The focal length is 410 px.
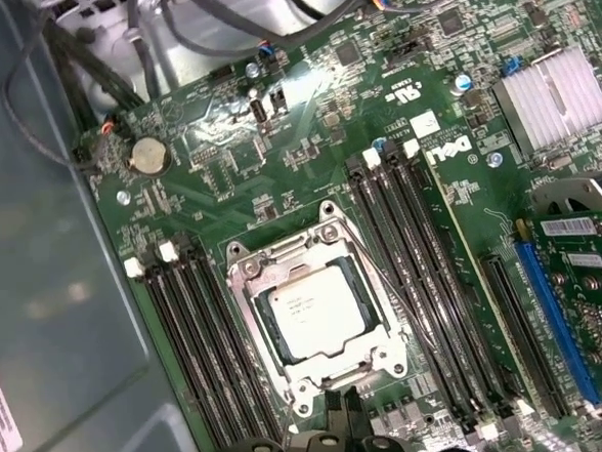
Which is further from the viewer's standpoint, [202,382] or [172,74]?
[172,74]

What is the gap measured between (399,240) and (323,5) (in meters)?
0.144

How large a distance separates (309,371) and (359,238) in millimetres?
76

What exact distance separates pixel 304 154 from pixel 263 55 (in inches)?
2.18

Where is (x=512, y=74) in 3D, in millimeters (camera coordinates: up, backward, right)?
(79, -214, 111)

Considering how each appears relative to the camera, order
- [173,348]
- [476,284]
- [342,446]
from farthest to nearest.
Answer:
[173,348]
[476,284]
[342,446]

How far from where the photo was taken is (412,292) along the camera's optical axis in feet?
0.717

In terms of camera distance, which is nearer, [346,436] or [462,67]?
[346,436]

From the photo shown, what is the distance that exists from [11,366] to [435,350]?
0.621 feet

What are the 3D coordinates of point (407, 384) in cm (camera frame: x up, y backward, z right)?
(-8.6, -21.8, 5.8)

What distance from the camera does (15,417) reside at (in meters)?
0.122

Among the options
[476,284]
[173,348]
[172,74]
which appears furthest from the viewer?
[172,74]

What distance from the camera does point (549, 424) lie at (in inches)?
8.51

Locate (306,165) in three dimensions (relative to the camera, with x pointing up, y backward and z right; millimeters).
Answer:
(33, -223, 3)

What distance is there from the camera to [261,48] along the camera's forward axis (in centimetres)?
20.5

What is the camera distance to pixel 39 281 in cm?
15.8

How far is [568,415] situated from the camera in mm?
206

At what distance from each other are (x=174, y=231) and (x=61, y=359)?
0.295 ft

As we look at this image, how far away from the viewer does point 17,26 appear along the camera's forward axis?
0.745 feet

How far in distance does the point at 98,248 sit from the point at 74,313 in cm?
5.1

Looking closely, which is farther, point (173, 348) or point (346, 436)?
point (173, 348)

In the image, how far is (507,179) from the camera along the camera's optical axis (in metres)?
0.220

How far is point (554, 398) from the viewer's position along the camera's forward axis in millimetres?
208
